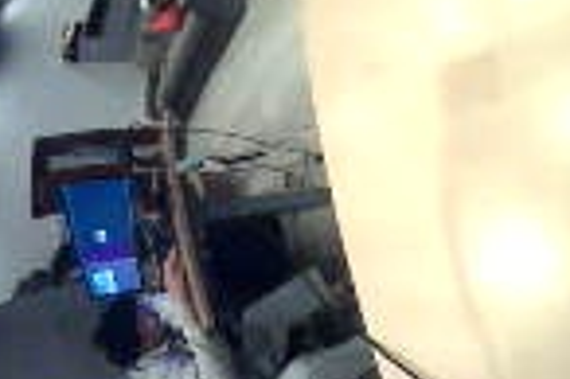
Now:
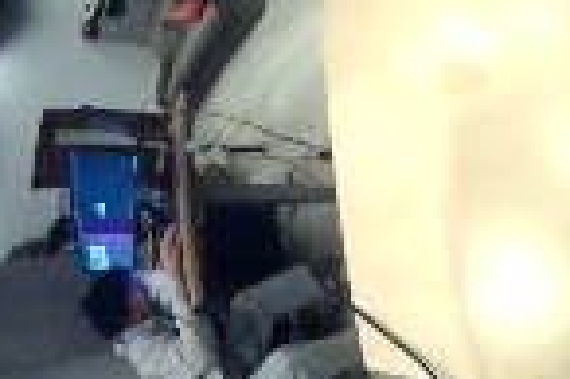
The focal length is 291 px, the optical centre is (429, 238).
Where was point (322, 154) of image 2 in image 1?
[317, 157]
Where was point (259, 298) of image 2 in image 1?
[270, 309]
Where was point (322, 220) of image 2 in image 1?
[324, 222]
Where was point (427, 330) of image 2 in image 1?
[444, 361]
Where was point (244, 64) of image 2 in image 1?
[230, 69]
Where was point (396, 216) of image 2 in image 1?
[399, 244]
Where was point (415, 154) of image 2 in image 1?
[414, 175]
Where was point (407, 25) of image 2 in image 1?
[391, 24]
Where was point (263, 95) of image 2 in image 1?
[254, 97]
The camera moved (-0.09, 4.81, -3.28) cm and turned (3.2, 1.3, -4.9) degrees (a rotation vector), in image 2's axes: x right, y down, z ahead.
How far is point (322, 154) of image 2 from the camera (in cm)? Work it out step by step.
In image 1: (317, 157)
Lens distortion: too large to triangulate
Depth ≈ 150.7 cm
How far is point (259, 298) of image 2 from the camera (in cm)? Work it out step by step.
In image 1: (270, 309)
Lens distortion: too large to triangulate
Depth ≈ 110.3 cm
